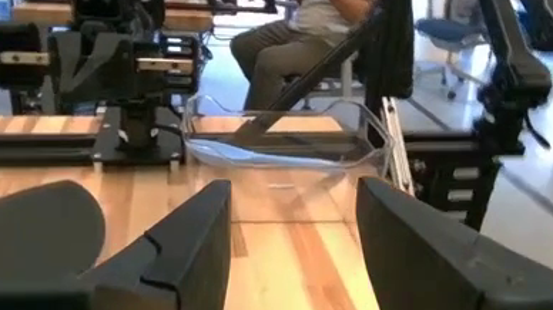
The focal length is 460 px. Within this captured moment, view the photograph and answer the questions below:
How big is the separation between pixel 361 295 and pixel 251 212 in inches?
6.57

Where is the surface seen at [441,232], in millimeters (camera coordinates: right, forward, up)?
(27, 78, -13)

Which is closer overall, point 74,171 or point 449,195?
point 74,171

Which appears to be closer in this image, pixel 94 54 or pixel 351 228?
pixel 94 54

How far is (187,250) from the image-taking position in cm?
7.0

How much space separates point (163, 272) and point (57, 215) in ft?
1.514

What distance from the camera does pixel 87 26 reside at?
0.393 meters

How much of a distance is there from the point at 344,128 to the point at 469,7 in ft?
11.955

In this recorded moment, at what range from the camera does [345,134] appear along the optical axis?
2.316 feet

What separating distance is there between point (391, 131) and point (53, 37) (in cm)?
46.7

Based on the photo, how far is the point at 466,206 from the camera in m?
0.815

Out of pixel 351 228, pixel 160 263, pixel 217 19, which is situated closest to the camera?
pixel 160 263

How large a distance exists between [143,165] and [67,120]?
0.211 m

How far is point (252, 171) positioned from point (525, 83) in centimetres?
46.7

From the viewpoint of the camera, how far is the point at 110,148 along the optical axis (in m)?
0.657

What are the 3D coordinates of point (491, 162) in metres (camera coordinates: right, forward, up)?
(0.357, 0.788, -0.012)

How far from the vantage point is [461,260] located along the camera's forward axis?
6.9 cm

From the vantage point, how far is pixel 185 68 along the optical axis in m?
0.429

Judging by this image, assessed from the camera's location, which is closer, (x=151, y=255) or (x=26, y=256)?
(x=151, y=255)

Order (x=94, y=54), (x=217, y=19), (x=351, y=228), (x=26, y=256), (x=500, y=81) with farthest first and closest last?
1. (x=217, y=19)
2. (x=500, y=81)
3. (x=351, y=228)
4. (x=26, y=256)
5. (x=94, y=54)

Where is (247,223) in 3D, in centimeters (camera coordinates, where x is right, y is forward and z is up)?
(-3.6, 56.3, -8.2)

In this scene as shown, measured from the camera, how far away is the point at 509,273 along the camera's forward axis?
0.065 m

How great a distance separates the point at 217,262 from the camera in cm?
8.5
